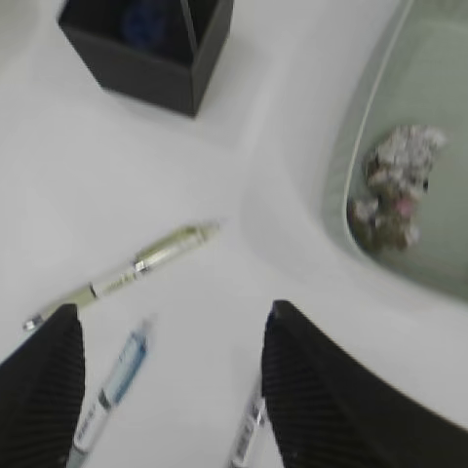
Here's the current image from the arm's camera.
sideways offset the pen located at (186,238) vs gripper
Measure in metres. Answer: Estimate: 0.014 metres to the right.
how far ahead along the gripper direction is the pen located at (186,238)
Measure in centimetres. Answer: About 18.5 centimetres, forward only.
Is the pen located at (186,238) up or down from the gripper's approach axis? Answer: Go down.
